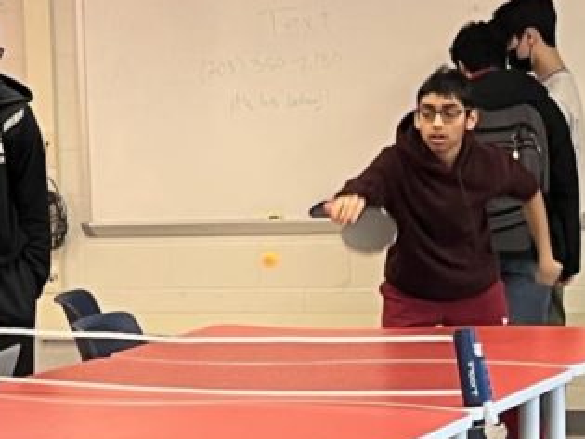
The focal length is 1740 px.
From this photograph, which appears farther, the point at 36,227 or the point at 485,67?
the point at 485,67

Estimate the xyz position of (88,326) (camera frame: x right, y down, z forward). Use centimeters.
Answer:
(-60, 32, 512)

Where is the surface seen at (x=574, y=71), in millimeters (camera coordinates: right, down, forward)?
(1091, -573, 6992)

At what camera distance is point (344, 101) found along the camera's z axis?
7.21 metres

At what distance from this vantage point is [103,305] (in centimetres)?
756

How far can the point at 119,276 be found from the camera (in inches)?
296

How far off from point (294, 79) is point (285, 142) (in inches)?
10.4

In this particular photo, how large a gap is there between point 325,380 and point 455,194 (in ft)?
4.37

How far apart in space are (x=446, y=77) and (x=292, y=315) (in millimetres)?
2260

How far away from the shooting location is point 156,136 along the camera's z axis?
7404mm

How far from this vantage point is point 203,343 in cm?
502

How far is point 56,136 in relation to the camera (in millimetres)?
7510

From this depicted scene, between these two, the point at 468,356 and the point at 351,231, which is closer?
the point at 468,356

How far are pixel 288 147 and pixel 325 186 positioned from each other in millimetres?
224

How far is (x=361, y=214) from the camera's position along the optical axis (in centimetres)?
529

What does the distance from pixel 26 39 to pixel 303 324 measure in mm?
1715

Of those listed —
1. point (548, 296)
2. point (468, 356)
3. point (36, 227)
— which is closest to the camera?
point (468, 356)

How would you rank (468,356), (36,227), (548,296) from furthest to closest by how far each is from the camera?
(548,296)
(36,227)
(468,356)

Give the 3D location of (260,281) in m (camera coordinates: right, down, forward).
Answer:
(-0.13, 0.26, 7.37)

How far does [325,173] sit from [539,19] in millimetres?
1077

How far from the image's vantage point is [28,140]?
496 centimetres

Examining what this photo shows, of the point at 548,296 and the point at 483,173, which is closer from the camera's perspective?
the point at 483,173

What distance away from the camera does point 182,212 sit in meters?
7.42
